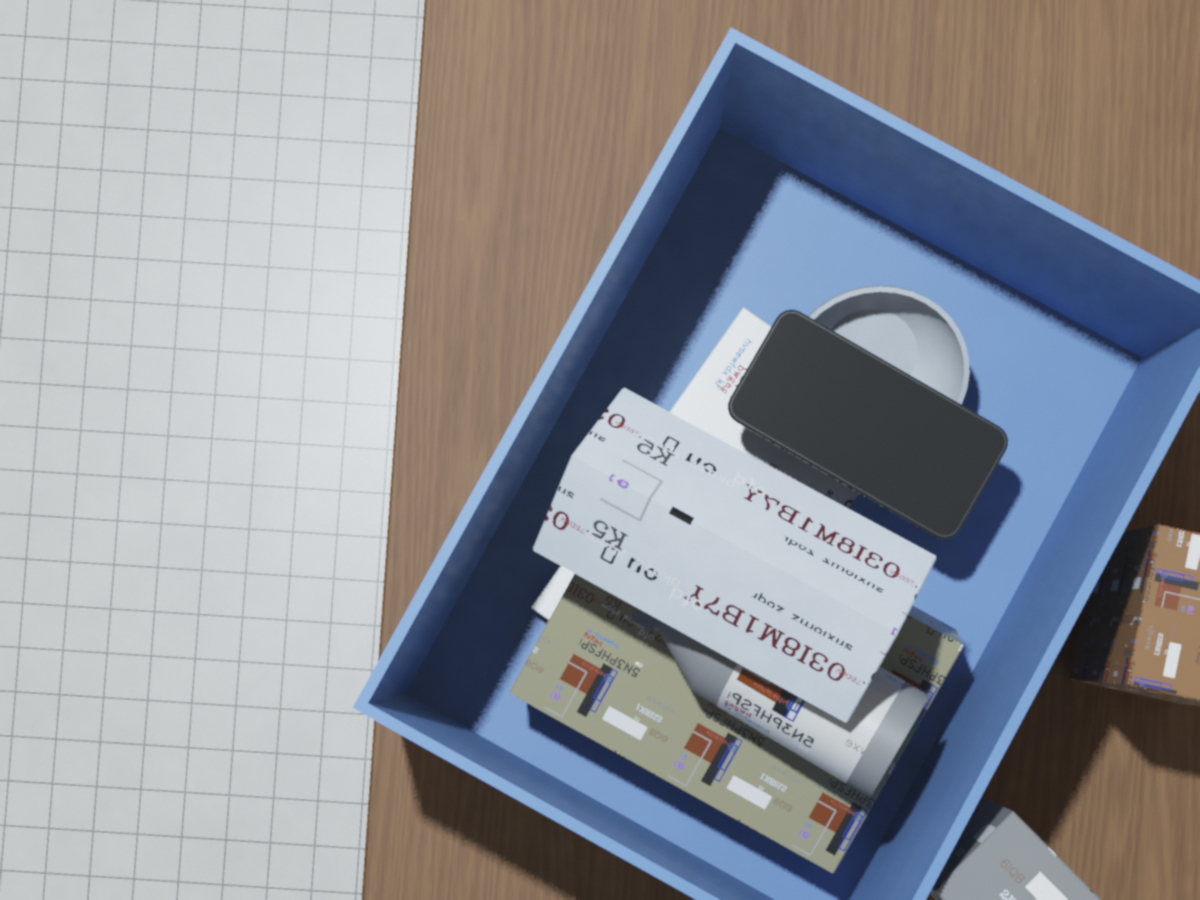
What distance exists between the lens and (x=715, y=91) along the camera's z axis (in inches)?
52.40

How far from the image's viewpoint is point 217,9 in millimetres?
2321

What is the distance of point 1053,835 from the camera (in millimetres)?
1473

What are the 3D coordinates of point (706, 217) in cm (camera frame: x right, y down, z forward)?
(6.4, -14.0, 149.9)

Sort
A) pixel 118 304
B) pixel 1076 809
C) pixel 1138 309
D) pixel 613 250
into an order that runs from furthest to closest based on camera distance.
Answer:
pixel 118 304 > pixel 1076 809 > pixel 1138 309 > pixel 613 250

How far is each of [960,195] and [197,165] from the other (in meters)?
1.13

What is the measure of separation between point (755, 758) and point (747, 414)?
19.3 centimetres

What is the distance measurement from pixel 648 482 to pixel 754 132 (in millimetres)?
283

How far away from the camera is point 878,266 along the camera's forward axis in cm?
149.6

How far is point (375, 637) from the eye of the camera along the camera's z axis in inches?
89.61

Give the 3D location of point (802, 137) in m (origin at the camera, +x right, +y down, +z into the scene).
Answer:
(0.115, -0.177, 1.411)

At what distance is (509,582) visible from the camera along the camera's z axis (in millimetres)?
1484

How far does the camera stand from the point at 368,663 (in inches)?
89.54

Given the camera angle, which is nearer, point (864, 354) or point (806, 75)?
point (806, 75)

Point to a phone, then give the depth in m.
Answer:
(867, 424), 1.400 m

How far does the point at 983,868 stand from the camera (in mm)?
1278

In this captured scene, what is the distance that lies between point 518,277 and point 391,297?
812 millimetres

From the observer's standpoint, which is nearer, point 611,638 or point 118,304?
point 611,638
